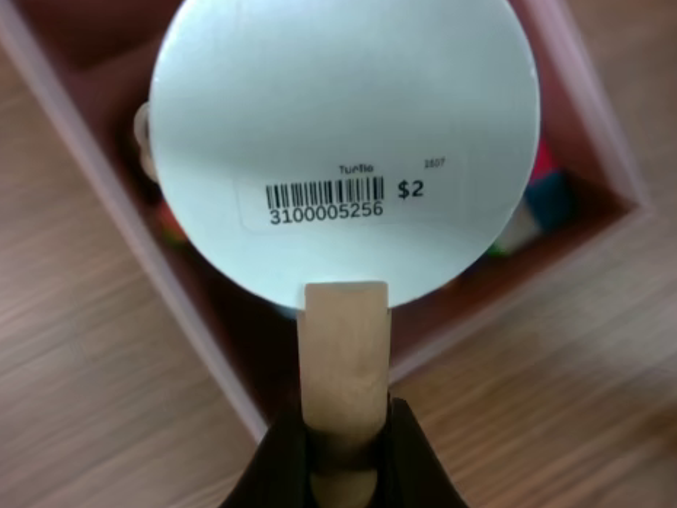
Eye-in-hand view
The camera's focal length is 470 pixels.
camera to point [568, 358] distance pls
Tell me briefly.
Seen from the camera, point [568, 358] lies at a depth of 0.302 m.

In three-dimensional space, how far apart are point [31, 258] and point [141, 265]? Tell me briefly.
Straight-line distance, point [31, 258] to point [141, 265]: 0.053 m.

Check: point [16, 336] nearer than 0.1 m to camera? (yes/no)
No.

